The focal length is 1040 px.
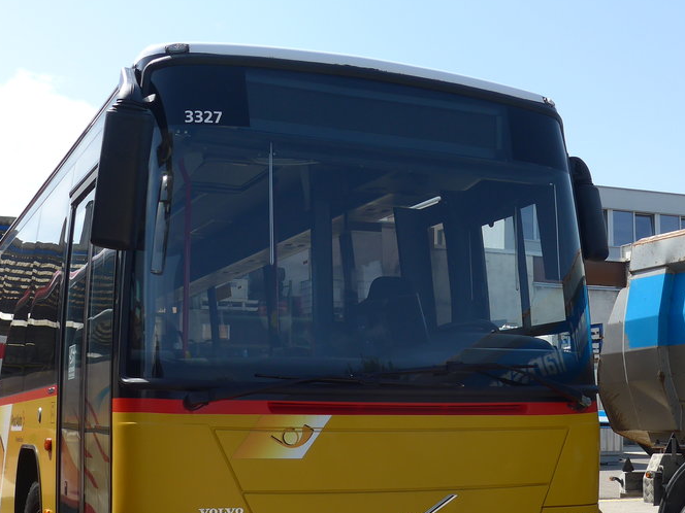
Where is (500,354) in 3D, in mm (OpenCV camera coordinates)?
(792, 494, 5222)

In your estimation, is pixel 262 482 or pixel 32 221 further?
pixel 32 221

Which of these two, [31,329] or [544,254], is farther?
[31,329]

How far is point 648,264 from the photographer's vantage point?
7.60 m

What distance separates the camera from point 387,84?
5.47 metres

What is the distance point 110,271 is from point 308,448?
1.35 metres

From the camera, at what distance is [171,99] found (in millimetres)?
4959

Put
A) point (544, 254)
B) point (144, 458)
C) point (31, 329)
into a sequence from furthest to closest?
1. point (31, 329)
2. point (544, 254)
3. point (144, 458)

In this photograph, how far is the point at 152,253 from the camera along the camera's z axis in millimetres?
4752

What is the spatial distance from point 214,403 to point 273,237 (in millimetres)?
835

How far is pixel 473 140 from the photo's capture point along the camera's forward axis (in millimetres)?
5567

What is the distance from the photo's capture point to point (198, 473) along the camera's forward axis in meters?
4.61

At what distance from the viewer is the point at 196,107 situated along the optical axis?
16.3 feet

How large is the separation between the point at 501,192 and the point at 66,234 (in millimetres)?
2826

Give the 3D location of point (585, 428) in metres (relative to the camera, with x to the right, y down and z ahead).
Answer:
(1.28, 0.91, 5.49)

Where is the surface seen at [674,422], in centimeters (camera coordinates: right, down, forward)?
(232, 117, 730)

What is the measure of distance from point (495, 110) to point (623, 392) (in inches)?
117

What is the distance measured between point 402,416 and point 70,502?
6.51ft

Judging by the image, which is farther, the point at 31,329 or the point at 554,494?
the point at 31,329

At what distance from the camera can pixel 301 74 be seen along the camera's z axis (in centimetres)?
527

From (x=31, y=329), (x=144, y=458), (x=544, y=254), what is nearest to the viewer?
(x=144, y=458)

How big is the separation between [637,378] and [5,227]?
2816 cm

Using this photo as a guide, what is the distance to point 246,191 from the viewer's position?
16.2ft
